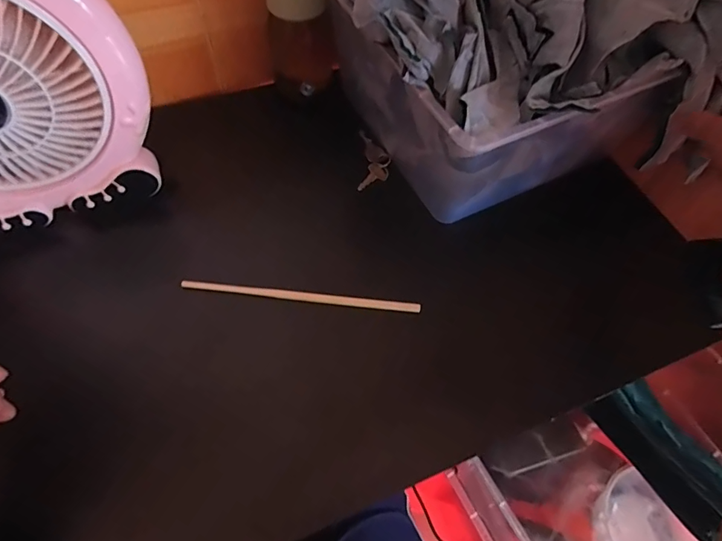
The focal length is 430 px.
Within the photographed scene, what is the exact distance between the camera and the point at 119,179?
43.1 cm

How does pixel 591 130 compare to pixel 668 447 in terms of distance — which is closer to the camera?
pixel 591 130

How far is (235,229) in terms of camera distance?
53.0 cm

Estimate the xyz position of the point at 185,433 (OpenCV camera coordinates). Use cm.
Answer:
(-17.7, 16.4, 43.2)

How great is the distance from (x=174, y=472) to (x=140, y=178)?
0.295 metres

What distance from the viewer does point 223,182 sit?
49.6 centimetres

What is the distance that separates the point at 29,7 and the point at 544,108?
39.4 centimetres

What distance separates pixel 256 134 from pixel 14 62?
22.9cm

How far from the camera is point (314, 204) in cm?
58.7

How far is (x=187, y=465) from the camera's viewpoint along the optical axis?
1.376 ft

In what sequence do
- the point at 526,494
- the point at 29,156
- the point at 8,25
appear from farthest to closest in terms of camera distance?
the point at 526,494 → the point at 29,156 → the point at 8,25

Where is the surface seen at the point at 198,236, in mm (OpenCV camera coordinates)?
(-189, -39, 498)

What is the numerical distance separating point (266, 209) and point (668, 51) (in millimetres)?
441

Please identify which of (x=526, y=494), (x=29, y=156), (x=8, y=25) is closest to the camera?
(x=8, y=25)

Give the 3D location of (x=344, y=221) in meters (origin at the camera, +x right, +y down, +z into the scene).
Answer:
(-0.025, -0.070, 0.615)

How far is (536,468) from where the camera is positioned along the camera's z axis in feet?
1.753

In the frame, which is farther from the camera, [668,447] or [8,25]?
[668,447]

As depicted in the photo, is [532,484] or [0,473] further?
[532,484]

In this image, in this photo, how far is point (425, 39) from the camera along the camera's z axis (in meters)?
0.343

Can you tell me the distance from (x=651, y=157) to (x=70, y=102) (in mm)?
562

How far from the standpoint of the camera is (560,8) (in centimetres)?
33.1

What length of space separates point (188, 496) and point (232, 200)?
1.041 ft

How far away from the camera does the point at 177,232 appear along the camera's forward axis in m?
0.475
